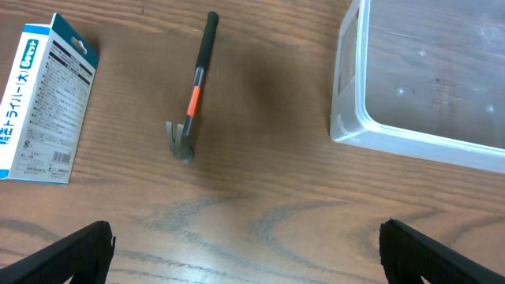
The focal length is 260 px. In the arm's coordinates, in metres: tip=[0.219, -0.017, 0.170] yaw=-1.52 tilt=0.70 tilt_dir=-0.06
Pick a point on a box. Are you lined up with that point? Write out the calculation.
Box: at (50, 83)
Where the gripper would land if lowered vertically: (236, 214)
Error right in the picture ~ -0.170 m
Error up in the picture ~ 0.113 m
Picture right, in the arm's axes = (cos(yaw), sin(yaw)) = (cos(-1.52), sin(-1.52)) = (0.051, -0.999)
Picture up, in the arm's axes = (-sin(yaw), cos(yaw)) = (0.999, 0.051)
Move = error right * picture right + error up * picture up = -0.170 * (0.051, -0.999) + 0.113 * (0.999, 0.051) = (0.104, 0.176) m
New position = tip + move = (0.219, -0.017) + (0.104, 0.176) = (0.323, 0.159) m
Distance to move = sqrt(0.104**2 + 0.176**2) = 0.204 m
Lined up (within 0.02 m)? 0.204 >= 0.02, so no
